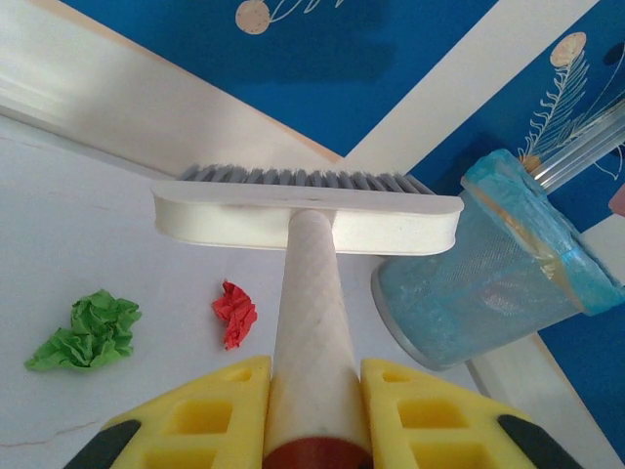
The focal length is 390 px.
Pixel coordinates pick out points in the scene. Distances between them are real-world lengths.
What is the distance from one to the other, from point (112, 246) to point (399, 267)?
1.386 feet

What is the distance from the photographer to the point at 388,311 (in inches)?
23.99

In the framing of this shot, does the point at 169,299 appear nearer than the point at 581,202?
Yes

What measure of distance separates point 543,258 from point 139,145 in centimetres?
50.9

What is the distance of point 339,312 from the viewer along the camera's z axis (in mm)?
110

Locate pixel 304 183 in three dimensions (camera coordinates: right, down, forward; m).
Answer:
(-0.005, -0.027, 0.202)

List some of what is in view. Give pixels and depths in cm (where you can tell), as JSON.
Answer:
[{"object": "red wad", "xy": [234, 313], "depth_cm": 38.6}, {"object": "blue-lined mesh bin", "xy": [488, 283]}, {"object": "green wad", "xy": [88, 332], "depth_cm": 28.4}]

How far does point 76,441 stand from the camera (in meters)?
0.259

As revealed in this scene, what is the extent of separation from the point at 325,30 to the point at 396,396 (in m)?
0.435

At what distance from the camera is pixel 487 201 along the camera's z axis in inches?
19.87

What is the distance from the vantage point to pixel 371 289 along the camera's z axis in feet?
2.132

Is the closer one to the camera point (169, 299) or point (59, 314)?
point (59, 314)

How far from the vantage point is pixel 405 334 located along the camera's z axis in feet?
1.949

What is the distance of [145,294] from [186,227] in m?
0.215

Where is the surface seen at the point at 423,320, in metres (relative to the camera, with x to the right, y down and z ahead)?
(0.165, 0.130, 0.573)

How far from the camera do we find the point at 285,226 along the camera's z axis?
17.9 centimetres

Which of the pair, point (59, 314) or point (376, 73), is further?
point (376, 73)

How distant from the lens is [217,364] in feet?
1.203
